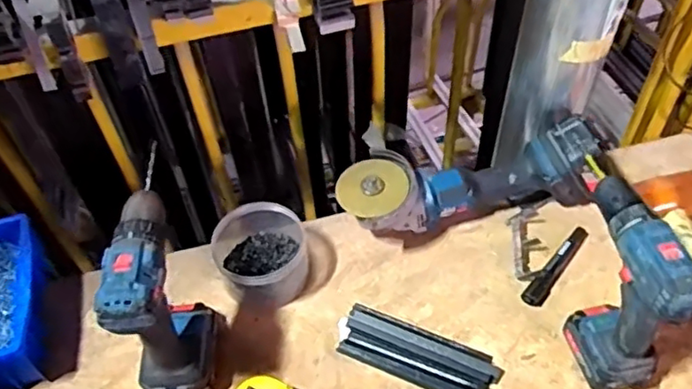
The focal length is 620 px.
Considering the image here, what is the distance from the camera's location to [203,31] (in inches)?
31.69

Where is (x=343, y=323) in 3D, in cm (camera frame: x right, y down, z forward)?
(-0.3, 15.7, 75.6)

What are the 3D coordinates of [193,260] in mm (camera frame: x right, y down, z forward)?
(-203, 88, 826)

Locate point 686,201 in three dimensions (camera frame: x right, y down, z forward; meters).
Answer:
(0.443, 0.009, 0.808)

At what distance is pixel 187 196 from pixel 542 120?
617 millimetres

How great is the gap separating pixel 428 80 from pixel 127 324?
1649 millimetres

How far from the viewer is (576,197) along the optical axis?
83.3 cm

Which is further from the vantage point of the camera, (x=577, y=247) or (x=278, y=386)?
(x=577, y=247)

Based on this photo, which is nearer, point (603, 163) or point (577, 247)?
point (577, 247)

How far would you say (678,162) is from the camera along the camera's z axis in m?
0.893

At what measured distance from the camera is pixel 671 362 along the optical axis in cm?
71.1

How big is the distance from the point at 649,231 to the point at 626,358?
164mm

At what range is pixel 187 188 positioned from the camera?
1097 mm

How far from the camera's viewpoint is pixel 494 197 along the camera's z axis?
823 mm

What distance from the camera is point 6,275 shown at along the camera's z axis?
787 mm

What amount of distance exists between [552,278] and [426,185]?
0.195 metres

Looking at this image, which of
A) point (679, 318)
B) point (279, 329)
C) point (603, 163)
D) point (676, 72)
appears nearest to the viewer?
point (679, 318)

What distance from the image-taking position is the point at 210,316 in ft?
2.402

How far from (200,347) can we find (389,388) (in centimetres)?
21.9

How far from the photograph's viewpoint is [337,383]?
0.716 metres

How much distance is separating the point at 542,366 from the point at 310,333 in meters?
0.274

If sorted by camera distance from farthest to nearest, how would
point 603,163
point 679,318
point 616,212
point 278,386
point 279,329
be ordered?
point 603,163, point 279,329, point 278,386, point 616,212, point 679,318

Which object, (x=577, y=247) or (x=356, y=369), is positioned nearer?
(x=356, y=369)
